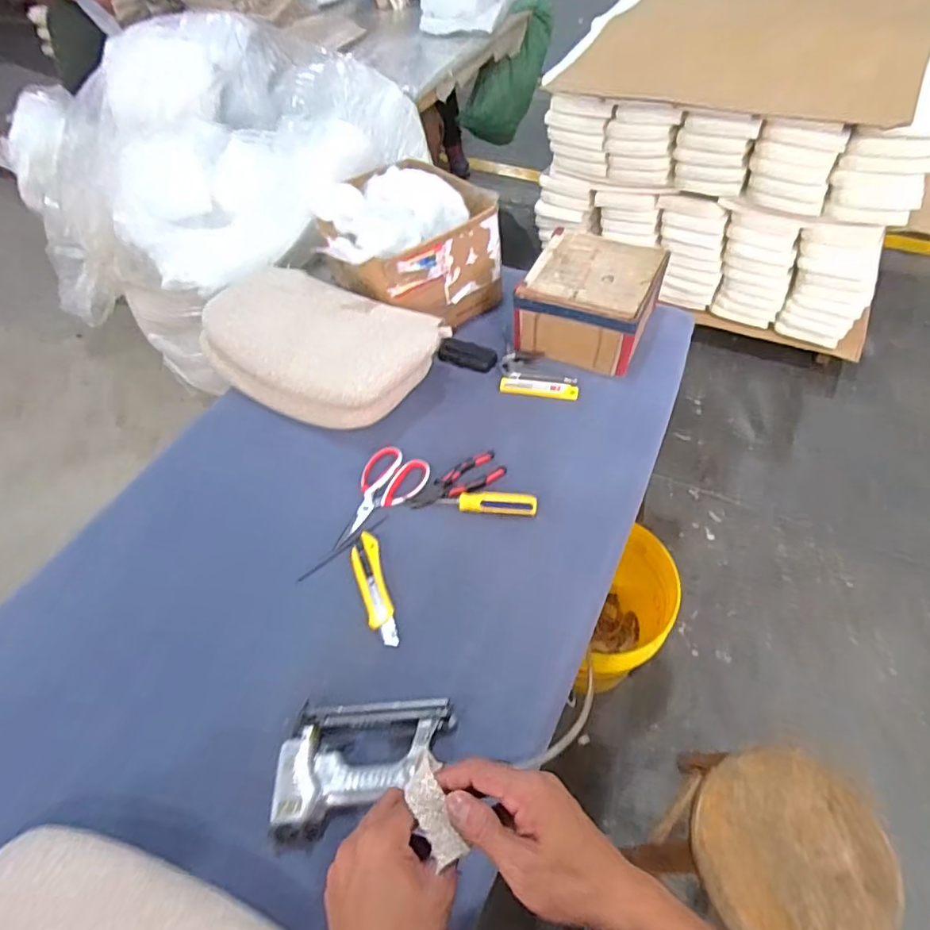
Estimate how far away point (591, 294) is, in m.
0.934
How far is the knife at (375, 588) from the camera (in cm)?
75.2
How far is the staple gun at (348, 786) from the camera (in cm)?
61.1
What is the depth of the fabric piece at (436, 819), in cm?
38.4
